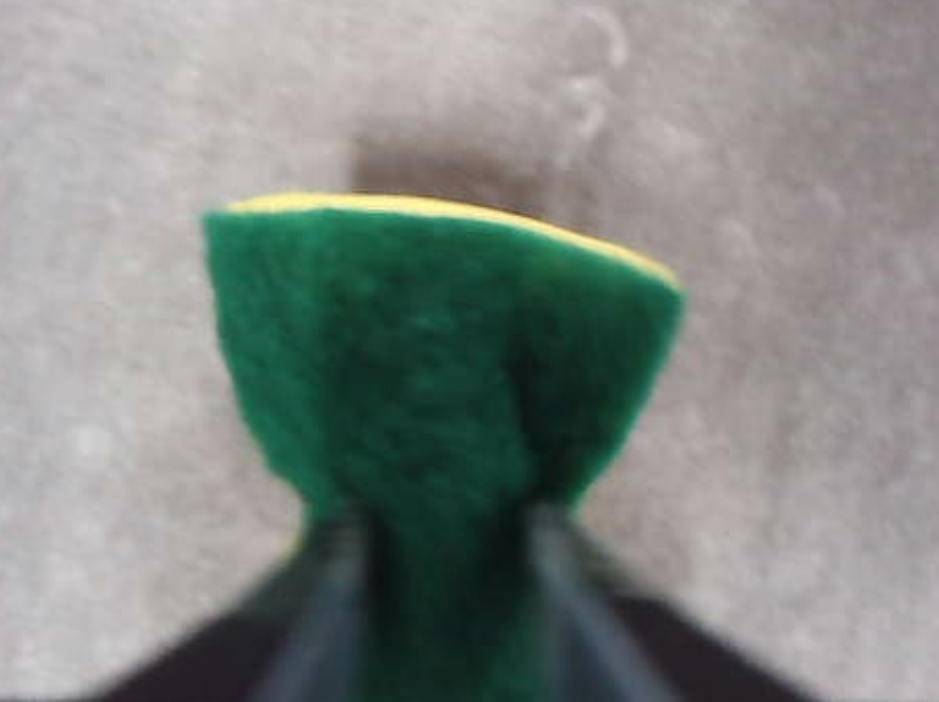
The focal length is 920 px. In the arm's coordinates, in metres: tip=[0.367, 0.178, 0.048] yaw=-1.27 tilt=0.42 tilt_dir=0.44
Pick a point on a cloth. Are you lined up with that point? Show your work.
Cloth: pixel (436, 354)
Where the gripper would land: (449, 527)
Error right in the image ≈ -0.002 m
Error up in the image ≈ 0.025 m
Image right, in the arm's axes = (cos(yaw), sin(yaw)) = (cos(-1.27), sin(-1.27)) = (0.296, -0.955)
Image up, in the arm's axes = (-sin(yaw), cos(yaw)) = (0.955, 0.296)
Move = error right × image right + error up × image up = -0.002 × (0.296, -0.955) + 0.025 × (0.955, 0.296) = (0.023, 0.009) m
New position = tip + move = (0.367, 0.178) + (0.023, 0.009) = (0.390, 0.187) m
Length of the move = √(0.023² + 0.009²) = 0.025 m
Lined up (within 0.02 m)? 0.025 ≥ 0.02, so no
